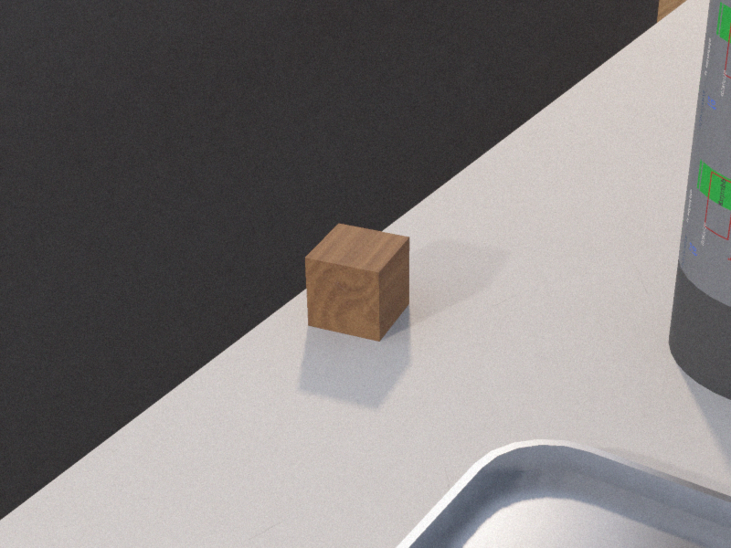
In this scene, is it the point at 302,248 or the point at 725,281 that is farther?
the point at 302,248

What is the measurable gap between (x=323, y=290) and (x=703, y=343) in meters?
0.155

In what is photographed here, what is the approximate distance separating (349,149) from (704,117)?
57.4 centimetres

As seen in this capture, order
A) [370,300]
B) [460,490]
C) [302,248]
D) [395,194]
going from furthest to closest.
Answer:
1. [395,194]
2. [302,248]
3. [370,300]
4. [460,490]

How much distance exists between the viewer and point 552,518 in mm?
428

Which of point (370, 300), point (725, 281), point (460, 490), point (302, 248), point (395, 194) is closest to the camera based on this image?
point (460, 490)

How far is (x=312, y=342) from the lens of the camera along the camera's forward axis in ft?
1.743

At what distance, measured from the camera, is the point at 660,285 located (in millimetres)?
568

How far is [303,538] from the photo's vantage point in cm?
42.6

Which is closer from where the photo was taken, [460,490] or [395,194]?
[460,490]

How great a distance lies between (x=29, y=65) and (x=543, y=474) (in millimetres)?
402

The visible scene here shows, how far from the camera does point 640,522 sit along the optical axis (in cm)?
42.5

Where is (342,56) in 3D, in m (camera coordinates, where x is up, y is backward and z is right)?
(0.168, -0.975, -0.018)

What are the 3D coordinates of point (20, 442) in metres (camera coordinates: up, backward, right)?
(-0.103, -0.776, -0.211)

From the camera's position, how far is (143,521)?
434 millimetres

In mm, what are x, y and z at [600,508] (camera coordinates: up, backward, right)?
(-80, -432, 80)

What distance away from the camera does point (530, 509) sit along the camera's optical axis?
1.417ft

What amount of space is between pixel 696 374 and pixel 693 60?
37.0cm

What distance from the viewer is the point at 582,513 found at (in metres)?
0.430

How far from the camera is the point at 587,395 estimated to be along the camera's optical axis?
0.494 meters

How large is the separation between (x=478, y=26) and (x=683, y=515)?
79.3cm

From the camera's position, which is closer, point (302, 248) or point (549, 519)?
point (549, 519)

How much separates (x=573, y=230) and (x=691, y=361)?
0.129 metres
